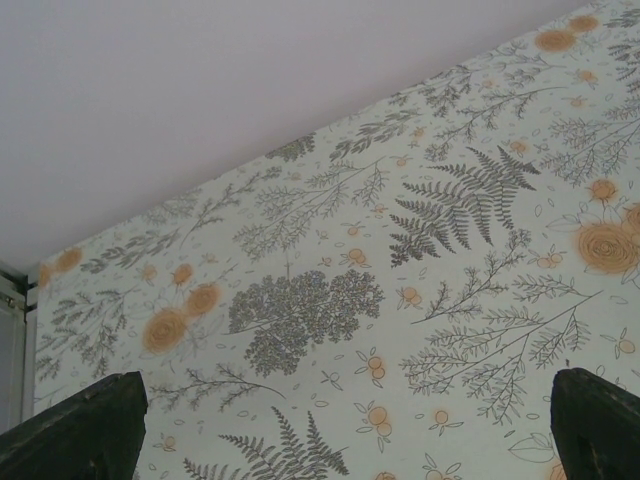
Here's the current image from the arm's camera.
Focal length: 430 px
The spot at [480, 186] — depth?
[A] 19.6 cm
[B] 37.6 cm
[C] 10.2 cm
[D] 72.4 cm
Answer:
B
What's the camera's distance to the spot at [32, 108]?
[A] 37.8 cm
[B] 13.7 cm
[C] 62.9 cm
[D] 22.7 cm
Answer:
A
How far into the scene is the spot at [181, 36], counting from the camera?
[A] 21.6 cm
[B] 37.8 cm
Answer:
B
